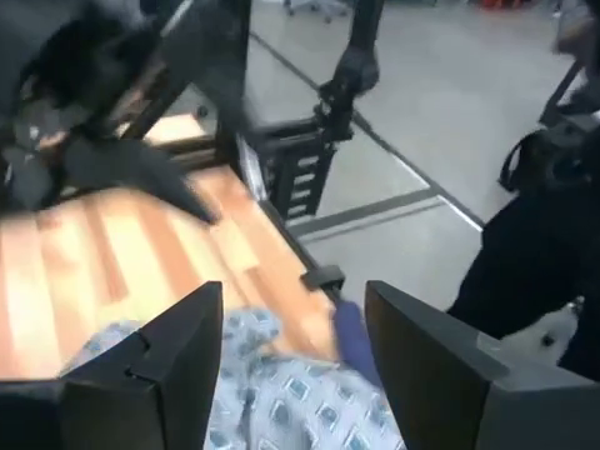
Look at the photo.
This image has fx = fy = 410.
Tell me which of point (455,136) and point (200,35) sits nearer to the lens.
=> point (200,35)
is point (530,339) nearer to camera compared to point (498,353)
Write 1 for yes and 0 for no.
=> 0
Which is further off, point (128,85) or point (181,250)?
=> point (181,250)
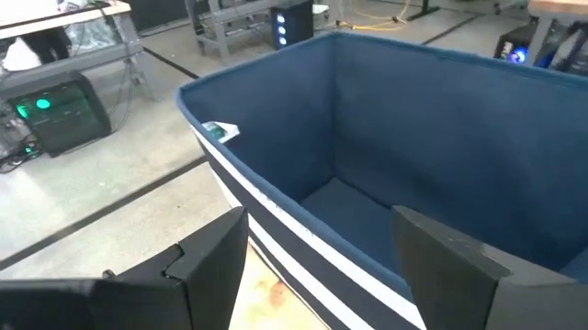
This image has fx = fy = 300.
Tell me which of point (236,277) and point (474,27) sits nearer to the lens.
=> point (236,277)
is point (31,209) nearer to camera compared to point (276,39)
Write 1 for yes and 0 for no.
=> 1
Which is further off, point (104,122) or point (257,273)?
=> point (104,122)
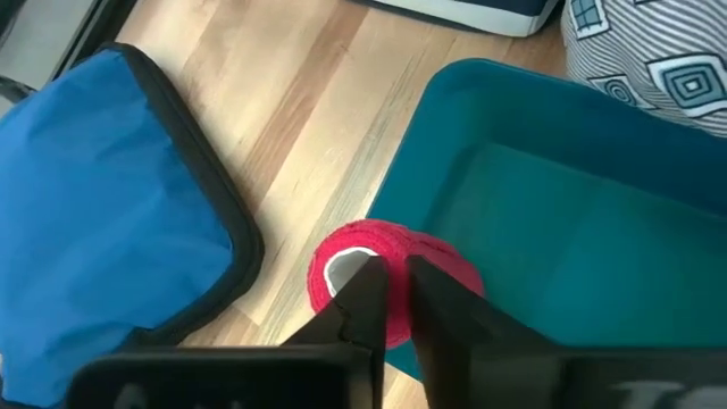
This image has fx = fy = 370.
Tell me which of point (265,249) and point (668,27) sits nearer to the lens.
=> point (668,27)
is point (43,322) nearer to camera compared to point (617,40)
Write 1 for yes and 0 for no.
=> 0
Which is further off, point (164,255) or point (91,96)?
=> point (91,96)
